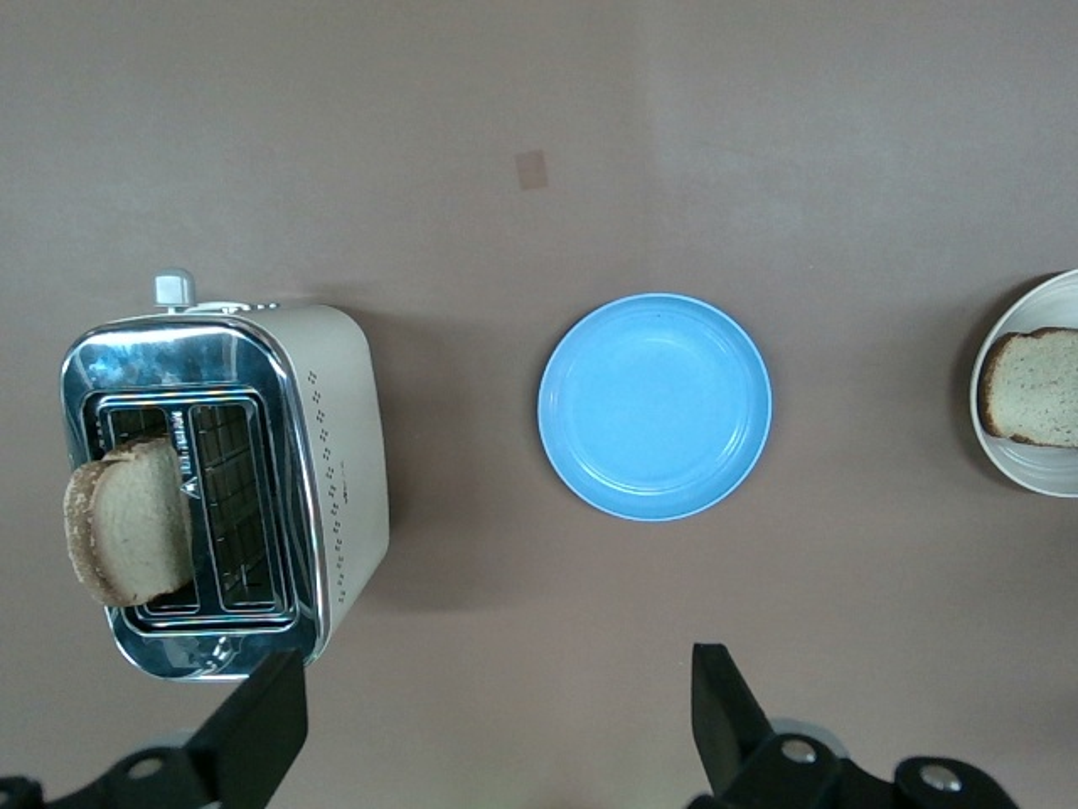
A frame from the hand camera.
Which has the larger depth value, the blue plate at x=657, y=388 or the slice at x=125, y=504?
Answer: The blue plate
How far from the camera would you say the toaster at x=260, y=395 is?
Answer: Approx. 39.9 centimeters
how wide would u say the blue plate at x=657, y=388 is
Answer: Approx. 19.8 centimeters
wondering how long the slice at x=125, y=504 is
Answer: Approx. 9.6 centimeters
